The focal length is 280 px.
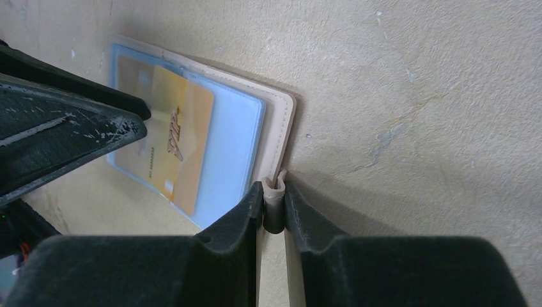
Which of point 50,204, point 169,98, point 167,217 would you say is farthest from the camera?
point 50,204

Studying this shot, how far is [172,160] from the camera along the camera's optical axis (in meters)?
0.18

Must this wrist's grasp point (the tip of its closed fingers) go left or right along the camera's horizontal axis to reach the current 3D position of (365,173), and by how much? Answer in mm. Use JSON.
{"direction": "right", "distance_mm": 43}

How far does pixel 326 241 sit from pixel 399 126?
0.225 ft

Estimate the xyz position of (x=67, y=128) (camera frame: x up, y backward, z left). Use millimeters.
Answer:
(14, -134, 102)

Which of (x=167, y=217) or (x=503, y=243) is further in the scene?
(x=167, y=217)

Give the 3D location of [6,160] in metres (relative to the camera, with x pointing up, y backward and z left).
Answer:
(-0.001, -0.128, 0.126)

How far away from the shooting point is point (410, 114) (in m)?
0.11

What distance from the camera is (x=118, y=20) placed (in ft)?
0.63

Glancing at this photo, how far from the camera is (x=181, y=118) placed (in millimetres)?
173

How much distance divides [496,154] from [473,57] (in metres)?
0.04

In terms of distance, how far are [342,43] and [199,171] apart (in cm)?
10.9

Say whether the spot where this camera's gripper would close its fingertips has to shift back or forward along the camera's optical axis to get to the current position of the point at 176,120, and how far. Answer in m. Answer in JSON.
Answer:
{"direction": "forward", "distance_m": 0.026}

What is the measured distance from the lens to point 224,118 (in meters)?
0.15

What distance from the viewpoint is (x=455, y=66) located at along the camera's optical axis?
10.2 cm

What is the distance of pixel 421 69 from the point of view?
0.11 meters

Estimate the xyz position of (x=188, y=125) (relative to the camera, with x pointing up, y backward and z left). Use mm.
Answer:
(20, -170, 53)

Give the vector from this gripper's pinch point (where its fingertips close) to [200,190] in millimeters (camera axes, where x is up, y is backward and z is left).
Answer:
(-6, -26, 46)

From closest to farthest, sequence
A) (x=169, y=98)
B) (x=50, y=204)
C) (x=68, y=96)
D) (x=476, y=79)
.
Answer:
(x=476, y=79) < (x=68, y=96) < (x=169, y=98) < (x=50, y=204)

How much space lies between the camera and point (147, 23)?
0.18 meters

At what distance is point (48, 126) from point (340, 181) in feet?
0.47

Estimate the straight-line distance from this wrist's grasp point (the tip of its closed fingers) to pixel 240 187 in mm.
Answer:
21

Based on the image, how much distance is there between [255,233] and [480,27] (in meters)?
0.10

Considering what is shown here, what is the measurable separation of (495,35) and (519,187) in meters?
0.06

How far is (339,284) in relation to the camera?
1.40 inches

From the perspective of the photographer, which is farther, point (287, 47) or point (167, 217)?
point (167, 217)
